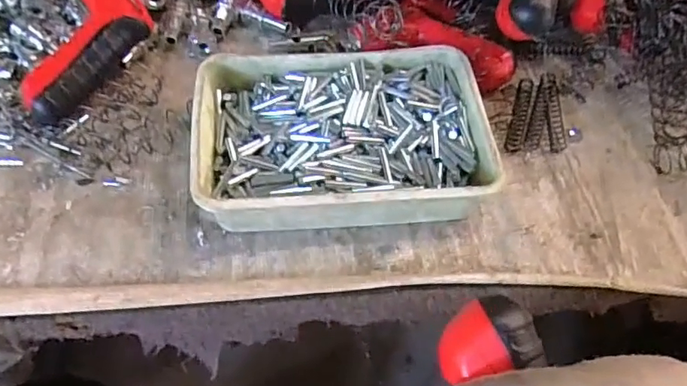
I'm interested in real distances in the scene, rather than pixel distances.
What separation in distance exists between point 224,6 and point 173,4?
0.146 ft

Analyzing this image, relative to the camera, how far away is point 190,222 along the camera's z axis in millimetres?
362

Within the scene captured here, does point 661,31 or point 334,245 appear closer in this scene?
point 334,245

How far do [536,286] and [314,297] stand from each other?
14.1 centimetres

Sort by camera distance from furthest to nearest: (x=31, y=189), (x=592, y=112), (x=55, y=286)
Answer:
(x=592, y=112), (x=31, y=189), (x=55, y=286)

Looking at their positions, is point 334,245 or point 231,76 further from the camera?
point 231,76

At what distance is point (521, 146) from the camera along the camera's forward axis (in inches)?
15.94

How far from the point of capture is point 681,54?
42.9 cm

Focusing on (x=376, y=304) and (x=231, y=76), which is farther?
(x=231, y=76)

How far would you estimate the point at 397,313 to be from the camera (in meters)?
0.340

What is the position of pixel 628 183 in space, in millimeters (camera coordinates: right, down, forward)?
(210, -7, 393)

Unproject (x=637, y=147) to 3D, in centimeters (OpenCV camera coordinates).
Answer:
(22.7, -3.5, 41.2)

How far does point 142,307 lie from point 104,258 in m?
0.045

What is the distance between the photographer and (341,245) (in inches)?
13.98

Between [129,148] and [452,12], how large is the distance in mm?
274

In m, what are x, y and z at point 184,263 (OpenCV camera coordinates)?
(-0.102, 0.045, 0.344)

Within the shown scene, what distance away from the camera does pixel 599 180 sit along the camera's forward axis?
0.393m

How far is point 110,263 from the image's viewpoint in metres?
0.341

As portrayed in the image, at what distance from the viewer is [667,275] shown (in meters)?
0.350

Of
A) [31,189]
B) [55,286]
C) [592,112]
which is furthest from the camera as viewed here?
[592,112]

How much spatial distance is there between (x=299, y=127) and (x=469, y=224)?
13.5 centimetres

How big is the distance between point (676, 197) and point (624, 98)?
0.101m

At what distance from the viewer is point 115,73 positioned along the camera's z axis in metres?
0.418
